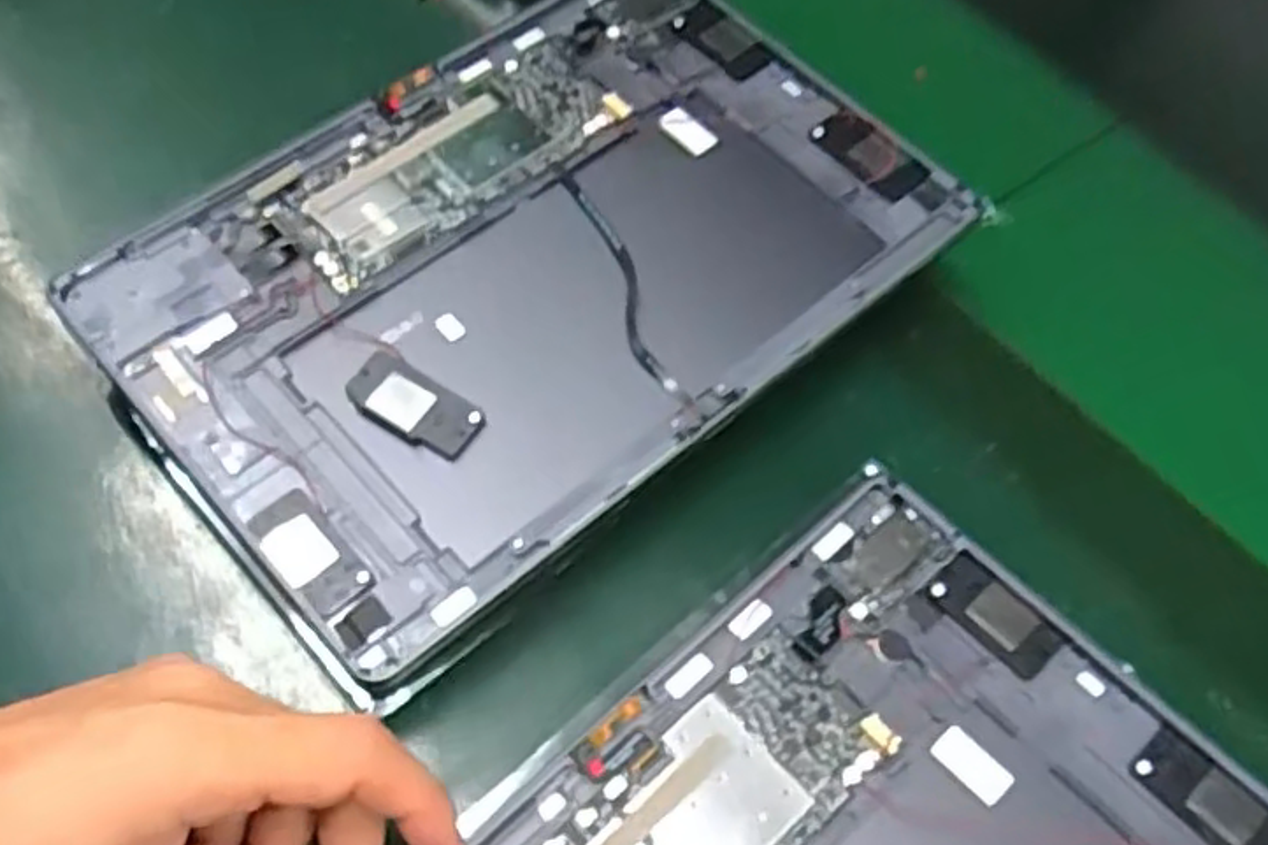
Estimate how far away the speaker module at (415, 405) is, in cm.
31.0
